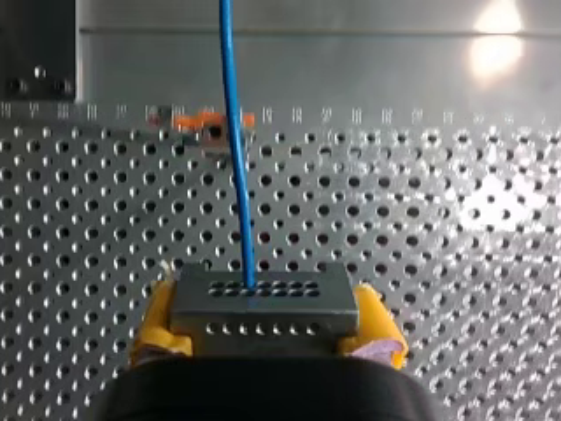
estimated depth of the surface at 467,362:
367 millimetres
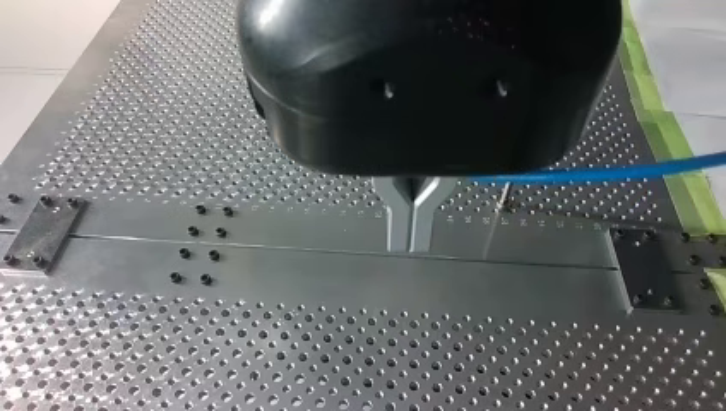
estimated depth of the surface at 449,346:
478 millimetres
